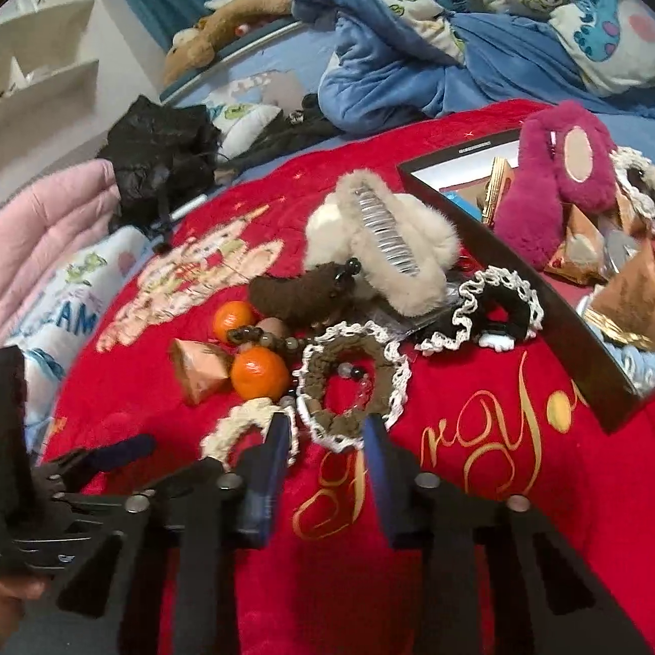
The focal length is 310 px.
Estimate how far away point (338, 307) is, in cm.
19.7
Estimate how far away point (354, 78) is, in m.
0.562
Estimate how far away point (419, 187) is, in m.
0.254
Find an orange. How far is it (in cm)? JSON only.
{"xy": [259, 374], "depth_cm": 19.3}
